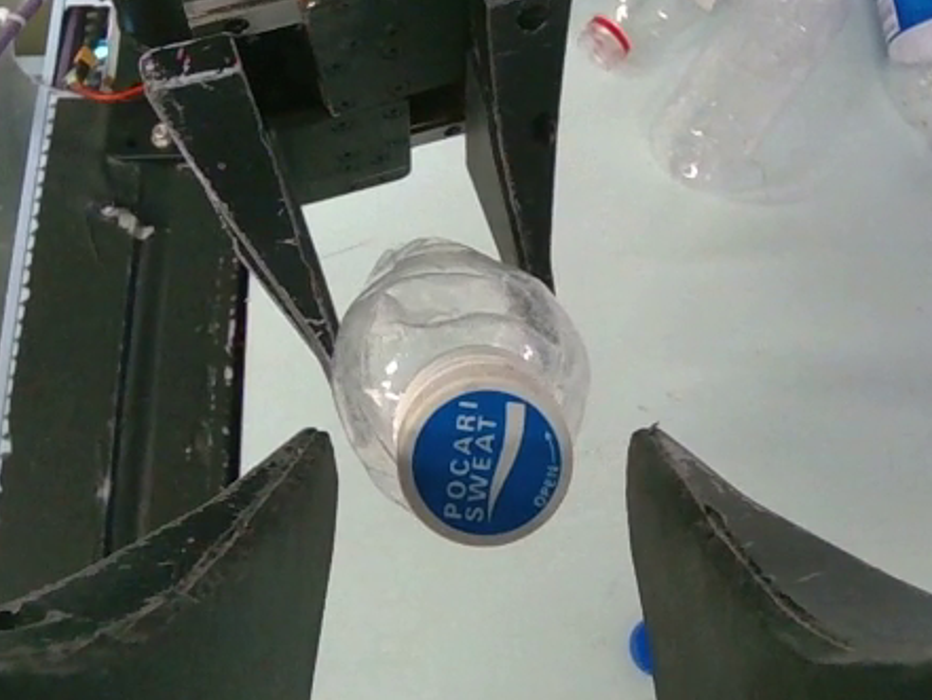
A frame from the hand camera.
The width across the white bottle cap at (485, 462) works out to 3 cm.
